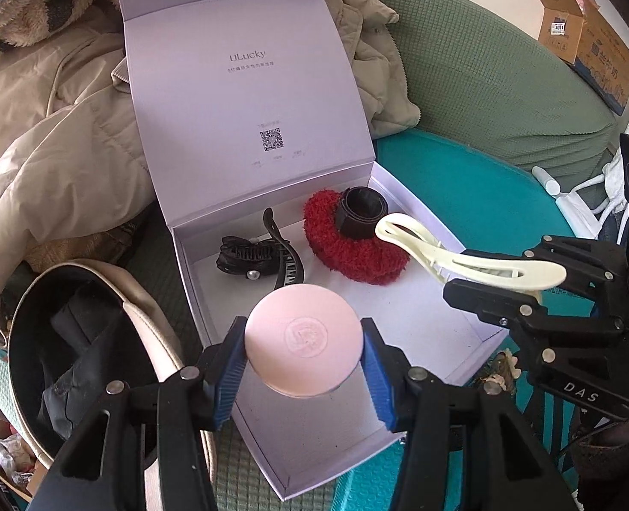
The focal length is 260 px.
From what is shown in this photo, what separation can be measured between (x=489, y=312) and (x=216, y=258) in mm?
236

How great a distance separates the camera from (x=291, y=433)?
168 millimetres

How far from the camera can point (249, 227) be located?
0.832 ft

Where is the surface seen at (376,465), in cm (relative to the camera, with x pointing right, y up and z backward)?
(5.1, -16.6, -15.5)

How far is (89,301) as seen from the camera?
0.516ft

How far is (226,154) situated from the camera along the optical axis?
20.8 cm

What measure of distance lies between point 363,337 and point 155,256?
0.239 meters

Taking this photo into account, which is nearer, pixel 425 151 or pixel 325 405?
pixel 325 405

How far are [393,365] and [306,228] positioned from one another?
172 mm

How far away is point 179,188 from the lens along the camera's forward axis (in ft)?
0.650

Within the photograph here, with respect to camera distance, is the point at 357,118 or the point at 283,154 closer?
the point at 283,154

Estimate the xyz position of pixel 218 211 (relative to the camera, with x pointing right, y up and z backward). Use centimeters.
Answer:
(-8.5, 3.9, -21.8)

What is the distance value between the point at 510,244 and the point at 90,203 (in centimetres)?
49.3

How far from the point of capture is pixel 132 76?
0.489 feet

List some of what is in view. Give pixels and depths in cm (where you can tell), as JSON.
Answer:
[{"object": "red fluffy scrunchie", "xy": [351, 249], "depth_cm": 21.9}, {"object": "cream visor hat", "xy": [94, 339], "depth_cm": 13.7}, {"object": "open white box", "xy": [475, 346], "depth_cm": 21.3}, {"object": "cardboard carton", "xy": [586, 40]}, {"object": "black band", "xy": [362, 215]}, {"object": "teal mat", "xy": [458, 176], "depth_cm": 38.3}]

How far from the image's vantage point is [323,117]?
0.778 feet

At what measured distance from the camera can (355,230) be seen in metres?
0.212

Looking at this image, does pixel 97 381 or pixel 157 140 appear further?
pixel 157 140
